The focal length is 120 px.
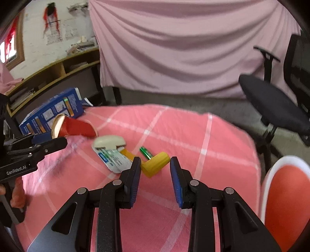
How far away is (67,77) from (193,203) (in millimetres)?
1022

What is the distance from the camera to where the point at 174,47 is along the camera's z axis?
27.81 inches

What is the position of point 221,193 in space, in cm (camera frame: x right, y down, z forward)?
(4.9, 4.6, 6.6)

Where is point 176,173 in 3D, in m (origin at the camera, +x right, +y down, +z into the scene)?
(0.018, 0.035, 0.088)

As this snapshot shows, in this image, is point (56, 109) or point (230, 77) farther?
point (230, 77)

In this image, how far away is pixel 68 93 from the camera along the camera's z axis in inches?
9.08

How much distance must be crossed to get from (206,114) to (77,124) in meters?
0.258

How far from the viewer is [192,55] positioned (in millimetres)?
692

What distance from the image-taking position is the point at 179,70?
80.0 cm

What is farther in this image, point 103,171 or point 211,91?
point 211,91

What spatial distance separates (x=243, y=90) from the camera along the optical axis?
0.451m

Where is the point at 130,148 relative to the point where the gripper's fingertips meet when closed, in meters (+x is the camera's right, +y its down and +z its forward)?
(-0.039, -0.005, 0.064)

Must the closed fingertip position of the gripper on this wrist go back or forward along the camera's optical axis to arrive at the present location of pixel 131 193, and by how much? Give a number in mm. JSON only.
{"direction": "back", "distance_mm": 60}

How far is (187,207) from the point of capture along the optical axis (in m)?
0.063

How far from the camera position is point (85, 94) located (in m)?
1.204

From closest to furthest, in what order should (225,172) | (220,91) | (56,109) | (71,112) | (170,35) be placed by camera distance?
(225,172) < (56,109) < (71,112) < (170,35) < (220,91)

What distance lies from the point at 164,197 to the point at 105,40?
119.7 cm

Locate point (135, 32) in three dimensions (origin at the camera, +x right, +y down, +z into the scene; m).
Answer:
(-0.146, -0.770, 0.702)

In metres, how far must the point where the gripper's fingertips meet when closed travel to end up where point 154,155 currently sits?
0.048

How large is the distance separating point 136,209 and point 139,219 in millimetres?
13

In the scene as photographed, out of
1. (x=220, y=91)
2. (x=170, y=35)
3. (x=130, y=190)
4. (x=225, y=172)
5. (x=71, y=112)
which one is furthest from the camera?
(x=220, y=91)

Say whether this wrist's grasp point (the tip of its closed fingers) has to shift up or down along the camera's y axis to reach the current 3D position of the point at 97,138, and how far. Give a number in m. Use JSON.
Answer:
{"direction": "up", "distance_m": 0.022}

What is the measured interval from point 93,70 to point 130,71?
59.6cm

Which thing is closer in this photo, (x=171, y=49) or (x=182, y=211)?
(x=182, y=211)

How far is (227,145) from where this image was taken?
17.6cm

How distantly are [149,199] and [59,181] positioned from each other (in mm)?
139

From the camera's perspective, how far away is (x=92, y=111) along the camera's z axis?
0.978 feet
